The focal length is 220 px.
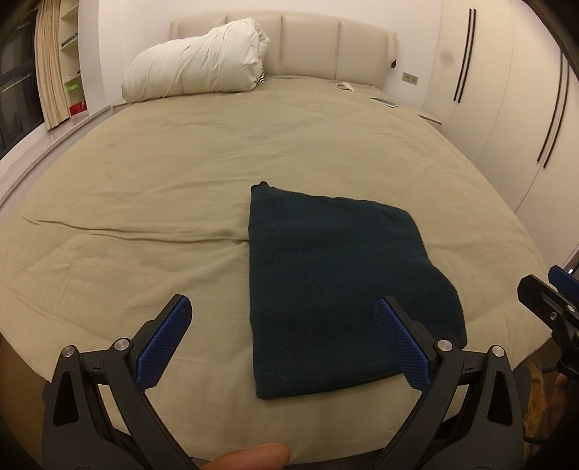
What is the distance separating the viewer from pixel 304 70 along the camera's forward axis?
164.8cm

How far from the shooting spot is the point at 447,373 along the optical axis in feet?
0.18

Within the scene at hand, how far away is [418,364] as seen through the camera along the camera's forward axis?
68 millimetres

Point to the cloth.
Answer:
(326, 275)

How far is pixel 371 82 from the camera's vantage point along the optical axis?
5.922 feet

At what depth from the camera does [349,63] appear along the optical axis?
1.64 meters

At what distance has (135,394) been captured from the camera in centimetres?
4.5

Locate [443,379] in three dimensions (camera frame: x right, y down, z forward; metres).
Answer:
(0.053, 0.048, 0.052)

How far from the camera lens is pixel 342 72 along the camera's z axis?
1705 mm

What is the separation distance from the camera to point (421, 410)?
4.2 centimetres
